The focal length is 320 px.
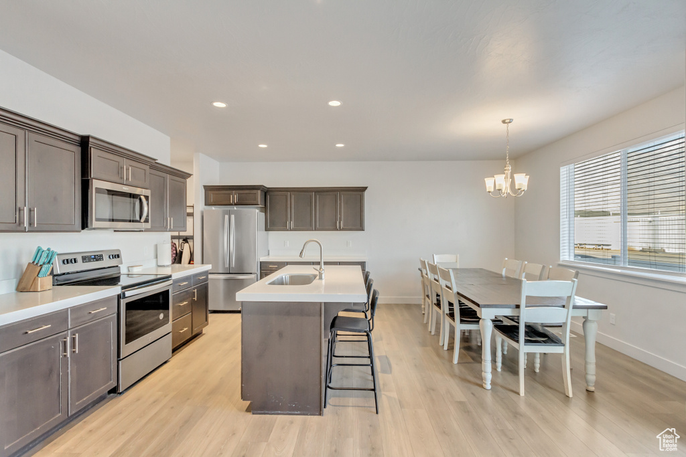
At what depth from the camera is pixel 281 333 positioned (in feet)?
7.54

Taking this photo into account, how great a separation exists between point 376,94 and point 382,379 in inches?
102

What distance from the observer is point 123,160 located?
2914mm

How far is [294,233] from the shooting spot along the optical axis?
5.83m

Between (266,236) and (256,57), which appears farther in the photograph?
(266,236)

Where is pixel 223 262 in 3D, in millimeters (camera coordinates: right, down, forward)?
(-1911, 546, 5070)

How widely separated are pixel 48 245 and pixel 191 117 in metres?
1.80

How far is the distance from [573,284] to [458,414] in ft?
4.36

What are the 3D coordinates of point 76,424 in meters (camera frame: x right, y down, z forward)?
(-1.83, 1.35, 2.18)

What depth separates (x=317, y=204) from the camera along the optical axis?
5.50 meters

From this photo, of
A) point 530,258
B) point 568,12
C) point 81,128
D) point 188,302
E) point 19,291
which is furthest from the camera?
point 530,258

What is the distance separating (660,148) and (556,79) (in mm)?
1517

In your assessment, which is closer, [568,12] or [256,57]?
[568,12]

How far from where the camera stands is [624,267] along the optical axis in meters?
3.50

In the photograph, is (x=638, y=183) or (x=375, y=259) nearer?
(x=638, y=183)

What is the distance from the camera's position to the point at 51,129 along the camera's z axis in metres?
2.25

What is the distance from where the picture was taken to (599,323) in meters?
3.72

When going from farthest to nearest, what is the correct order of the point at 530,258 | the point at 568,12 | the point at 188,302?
the point at 530,258 > the point at 188,302 > the point at 568,12

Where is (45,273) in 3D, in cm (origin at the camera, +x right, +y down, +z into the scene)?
(-217, 33, 231)

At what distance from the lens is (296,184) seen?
5859mm

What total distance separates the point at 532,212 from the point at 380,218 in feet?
8.09

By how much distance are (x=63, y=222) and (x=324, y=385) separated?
2319mm

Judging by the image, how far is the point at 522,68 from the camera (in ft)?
8.07
